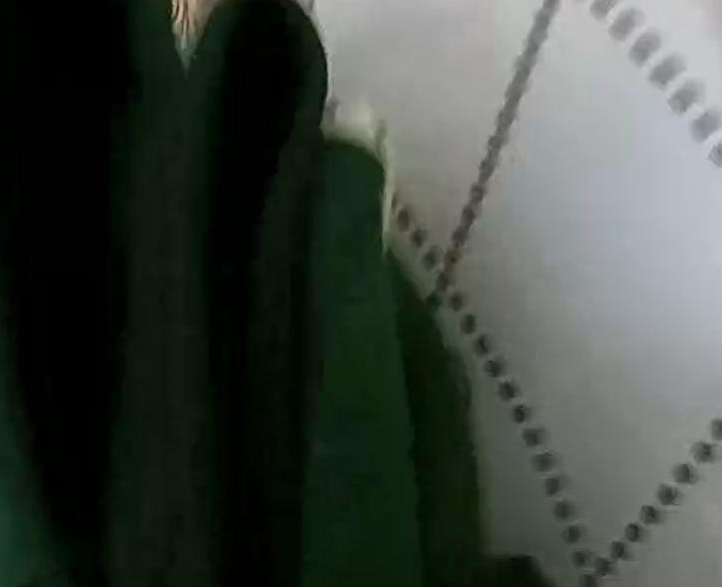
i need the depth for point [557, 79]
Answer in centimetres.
~9 cm

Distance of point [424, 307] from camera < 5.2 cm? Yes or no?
no

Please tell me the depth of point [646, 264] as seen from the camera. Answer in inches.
~3 in

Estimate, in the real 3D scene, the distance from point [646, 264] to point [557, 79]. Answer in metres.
~0.03 m

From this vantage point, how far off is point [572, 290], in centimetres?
~9 cm

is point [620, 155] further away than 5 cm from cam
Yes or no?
yes

